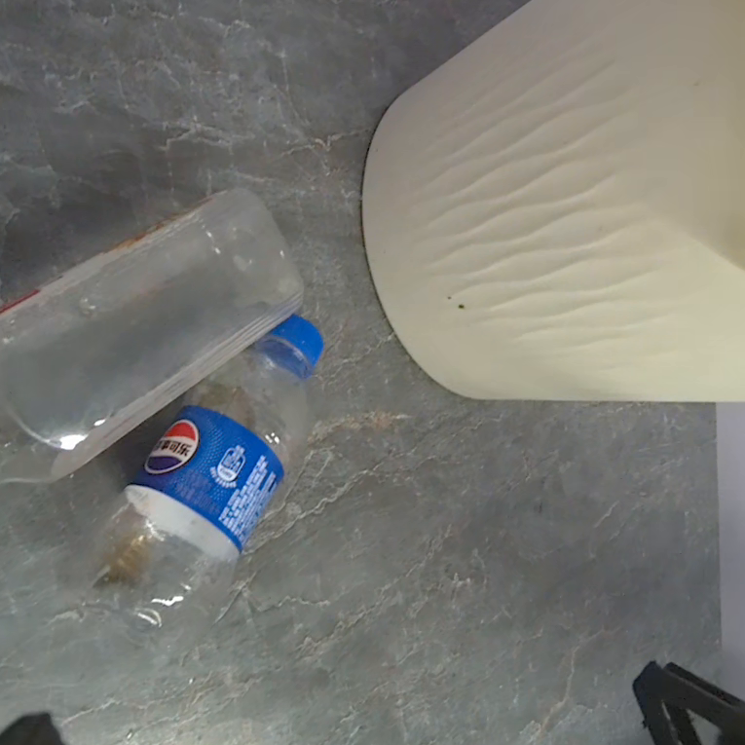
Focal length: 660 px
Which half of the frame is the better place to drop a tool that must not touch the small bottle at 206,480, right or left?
right

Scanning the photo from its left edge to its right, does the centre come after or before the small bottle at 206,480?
after

